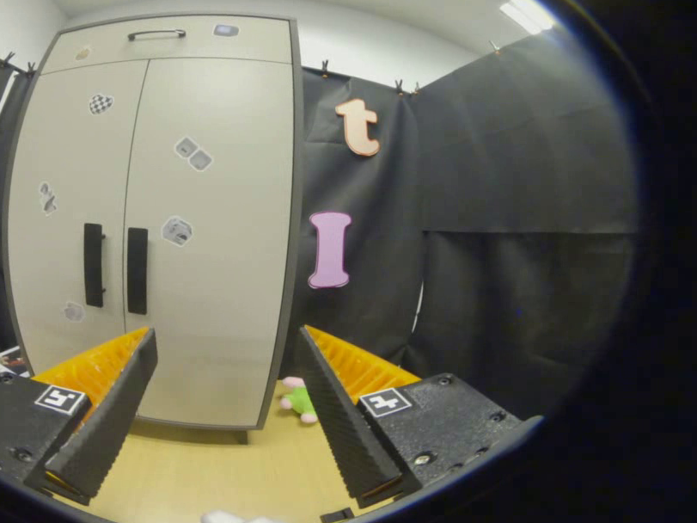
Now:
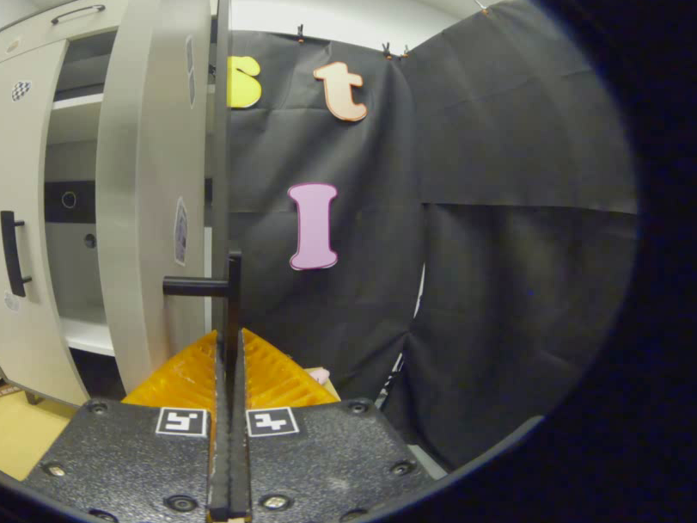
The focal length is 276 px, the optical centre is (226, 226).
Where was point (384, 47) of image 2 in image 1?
[397, 84]
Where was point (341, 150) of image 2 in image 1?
[356, 182]
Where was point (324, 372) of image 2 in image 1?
hidden
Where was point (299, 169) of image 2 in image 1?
[319, 199]
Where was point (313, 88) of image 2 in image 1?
[334, 123]
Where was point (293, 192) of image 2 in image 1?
[314, 219]
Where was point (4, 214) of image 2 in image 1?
[89, 226]
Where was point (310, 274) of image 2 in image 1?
[323, 292]
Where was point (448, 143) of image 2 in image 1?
[449, 177]
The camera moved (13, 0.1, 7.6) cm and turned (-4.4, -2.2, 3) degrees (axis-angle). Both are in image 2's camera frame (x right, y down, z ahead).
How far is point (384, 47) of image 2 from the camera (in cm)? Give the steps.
Same point in image 1: (397, 84)
Lens distortion: too large to triangulate
Depth: about 82.5 cm
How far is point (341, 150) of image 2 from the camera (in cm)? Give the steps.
Same point in image 1: (356, 182)
Lens distortion: too large to triangulate
Depth: about 84.9 cm
